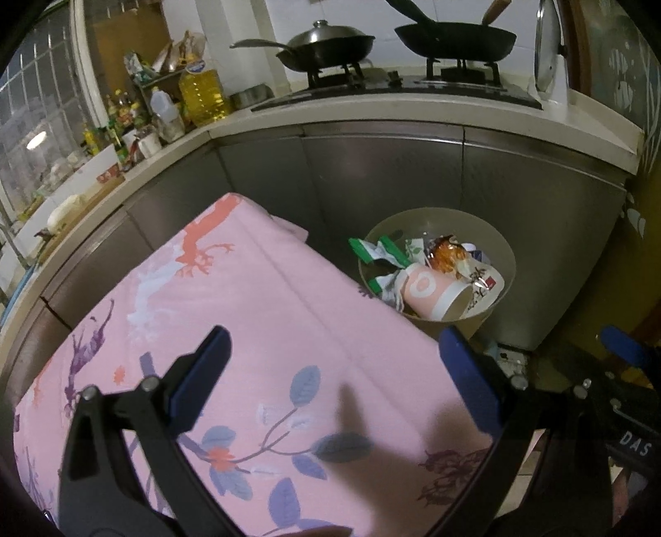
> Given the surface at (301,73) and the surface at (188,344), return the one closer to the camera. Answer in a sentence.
The surface at (188,344) is nearer the lens.
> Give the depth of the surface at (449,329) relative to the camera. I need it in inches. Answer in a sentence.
Its depth is about 4.0 inches.
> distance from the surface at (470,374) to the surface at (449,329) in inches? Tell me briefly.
1.0 inches or so.
